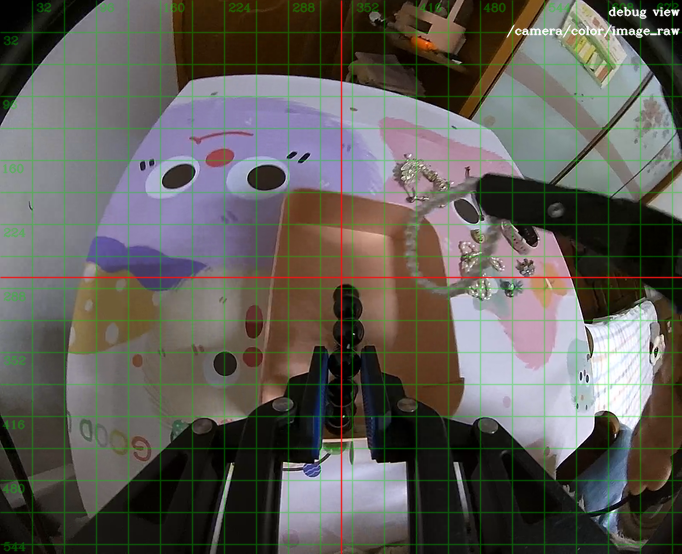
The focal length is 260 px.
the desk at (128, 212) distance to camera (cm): 20
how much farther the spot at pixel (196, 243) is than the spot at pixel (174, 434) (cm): 6
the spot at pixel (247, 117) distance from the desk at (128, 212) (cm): 20
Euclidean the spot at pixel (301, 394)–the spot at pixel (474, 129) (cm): 61
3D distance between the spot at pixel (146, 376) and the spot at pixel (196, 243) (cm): 12
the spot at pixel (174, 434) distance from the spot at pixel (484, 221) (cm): 41
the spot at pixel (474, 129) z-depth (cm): 44
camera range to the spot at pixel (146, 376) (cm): 15
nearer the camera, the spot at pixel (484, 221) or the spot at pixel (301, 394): spot at pixel (301, 394)
